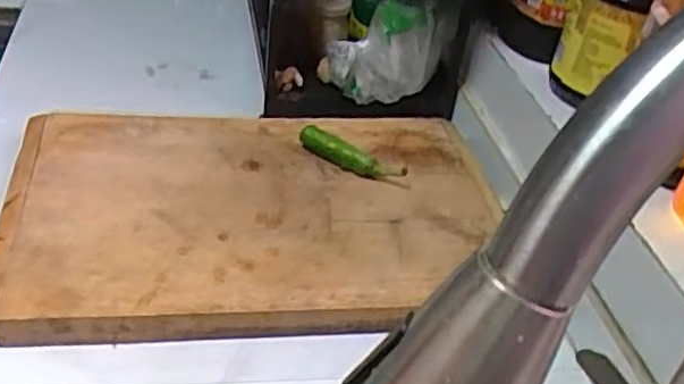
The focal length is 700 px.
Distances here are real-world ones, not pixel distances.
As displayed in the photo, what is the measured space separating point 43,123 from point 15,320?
0.267m

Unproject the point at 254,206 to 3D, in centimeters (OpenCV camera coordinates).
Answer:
(-7.9, 1.3, 63.6)

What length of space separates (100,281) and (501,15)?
53.5cm

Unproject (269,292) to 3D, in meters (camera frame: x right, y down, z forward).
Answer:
(-0.057, 0.079, 0.549)

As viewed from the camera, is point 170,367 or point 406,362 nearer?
point 406,362

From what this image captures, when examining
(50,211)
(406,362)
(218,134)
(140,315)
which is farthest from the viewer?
(218,134)

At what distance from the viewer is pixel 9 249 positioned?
1.799ft

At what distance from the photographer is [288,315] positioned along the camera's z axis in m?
0.550

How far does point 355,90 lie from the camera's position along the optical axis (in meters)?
0.817

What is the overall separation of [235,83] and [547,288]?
3.829 feet

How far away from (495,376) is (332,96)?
25.84 inches

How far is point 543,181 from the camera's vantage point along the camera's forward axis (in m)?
0.191

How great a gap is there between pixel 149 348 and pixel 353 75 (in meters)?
0.404

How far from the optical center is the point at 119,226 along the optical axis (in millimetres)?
598

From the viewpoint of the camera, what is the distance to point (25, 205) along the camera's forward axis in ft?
1.963

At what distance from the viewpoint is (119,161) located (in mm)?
661

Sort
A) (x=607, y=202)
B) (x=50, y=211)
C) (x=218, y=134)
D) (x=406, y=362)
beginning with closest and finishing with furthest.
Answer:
1. (x=607, y=202)
2. (x=406, y=362)
3. (x=50, y=211)
4. (x=218, y=134)

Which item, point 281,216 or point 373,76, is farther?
point 373,76

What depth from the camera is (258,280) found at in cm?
56.1

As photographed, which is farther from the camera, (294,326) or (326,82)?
(326,82)

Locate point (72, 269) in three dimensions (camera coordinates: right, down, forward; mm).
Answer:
(-211, 61, 539)

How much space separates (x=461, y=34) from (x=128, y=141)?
0.414 m

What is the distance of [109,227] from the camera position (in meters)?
0.596
